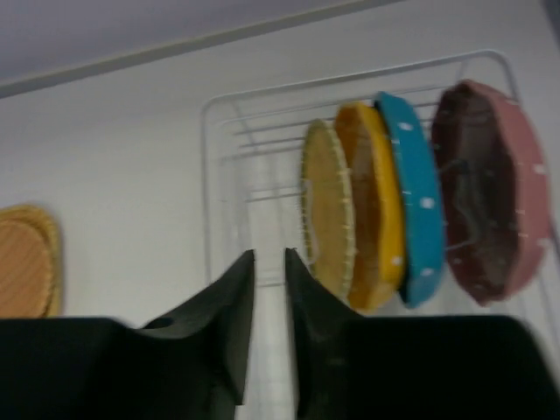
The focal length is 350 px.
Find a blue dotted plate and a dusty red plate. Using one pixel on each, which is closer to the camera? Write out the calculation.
Blue dotted plate: pixel (413, 197), depth ≈ 22.4 cm
Dusty red plate: pixel (485, 192), depth ≈ 29.2 cm
Comparison: 22.4 < 29.2
Answer: blue dotted plate
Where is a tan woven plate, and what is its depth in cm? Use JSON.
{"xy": [325, 210], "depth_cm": 32.7}
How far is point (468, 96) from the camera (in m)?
0.293
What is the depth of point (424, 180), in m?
0.226
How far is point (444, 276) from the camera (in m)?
0.392
